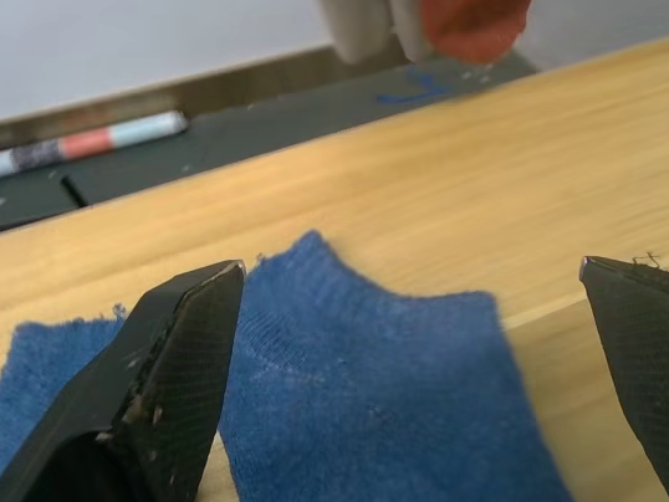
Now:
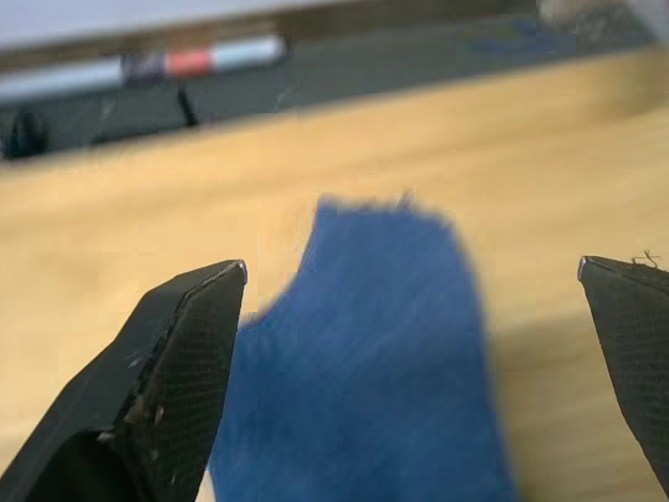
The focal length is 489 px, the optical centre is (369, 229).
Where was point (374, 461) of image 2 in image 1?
out of view
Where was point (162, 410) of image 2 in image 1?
on the gripper
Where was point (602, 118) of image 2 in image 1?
[347, 183]
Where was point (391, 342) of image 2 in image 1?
hidden
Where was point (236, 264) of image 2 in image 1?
on the gripper
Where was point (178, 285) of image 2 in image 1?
on the gripper
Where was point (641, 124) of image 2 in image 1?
[381, 186]
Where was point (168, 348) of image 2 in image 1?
on the gripper
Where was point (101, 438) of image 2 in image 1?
on the gripper
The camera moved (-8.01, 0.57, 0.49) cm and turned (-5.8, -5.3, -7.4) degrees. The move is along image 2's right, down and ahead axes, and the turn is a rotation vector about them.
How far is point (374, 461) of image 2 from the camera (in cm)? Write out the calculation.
In image 1: out of view, so can't triangulate
Depth ≈ 13.5 cm
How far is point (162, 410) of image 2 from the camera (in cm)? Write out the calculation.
In image 1: it moves with the camera, so can't triangulate
Depth ≈ 6.4 cm
